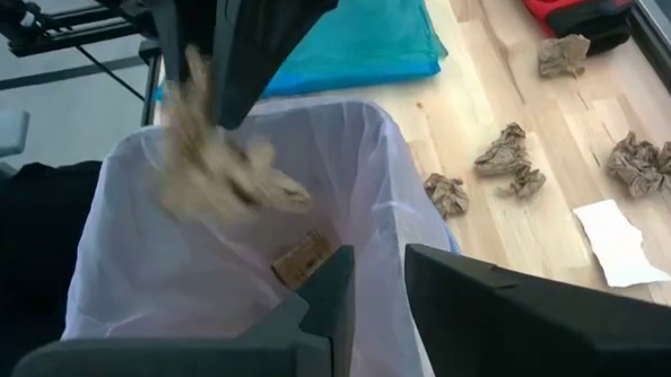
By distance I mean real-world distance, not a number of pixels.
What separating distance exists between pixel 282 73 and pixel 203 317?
379 millimetres

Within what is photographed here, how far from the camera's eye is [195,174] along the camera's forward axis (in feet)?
0.55

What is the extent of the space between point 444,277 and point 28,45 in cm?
88.3

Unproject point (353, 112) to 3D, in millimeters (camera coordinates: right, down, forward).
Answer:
(12, -52, 250)

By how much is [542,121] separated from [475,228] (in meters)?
0.18

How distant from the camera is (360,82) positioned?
1.771ft

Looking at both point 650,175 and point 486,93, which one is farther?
point 486,93

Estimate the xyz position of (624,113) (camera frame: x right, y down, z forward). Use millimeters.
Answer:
(381, -99, 472)

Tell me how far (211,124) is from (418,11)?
1.609ft

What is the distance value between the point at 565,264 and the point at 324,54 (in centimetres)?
42.6

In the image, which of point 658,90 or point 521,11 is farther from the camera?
point 521,11

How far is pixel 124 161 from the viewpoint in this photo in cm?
24.6

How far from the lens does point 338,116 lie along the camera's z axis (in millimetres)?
254

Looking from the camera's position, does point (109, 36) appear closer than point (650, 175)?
No

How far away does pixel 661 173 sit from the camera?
0.41 m

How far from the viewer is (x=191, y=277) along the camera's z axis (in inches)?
11.01

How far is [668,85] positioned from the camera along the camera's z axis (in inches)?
18.76

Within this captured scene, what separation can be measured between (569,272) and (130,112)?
1805 mm

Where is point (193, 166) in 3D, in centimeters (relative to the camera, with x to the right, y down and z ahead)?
(-6.4, -1.0, 16.7)

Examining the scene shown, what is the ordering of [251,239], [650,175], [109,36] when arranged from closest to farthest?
[251,239]
[650,175]
[109,36]

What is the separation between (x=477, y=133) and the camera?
1.601ft

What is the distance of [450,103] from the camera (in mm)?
516

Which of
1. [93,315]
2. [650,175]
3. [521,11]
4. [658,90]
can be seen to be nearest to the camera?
[93,315]
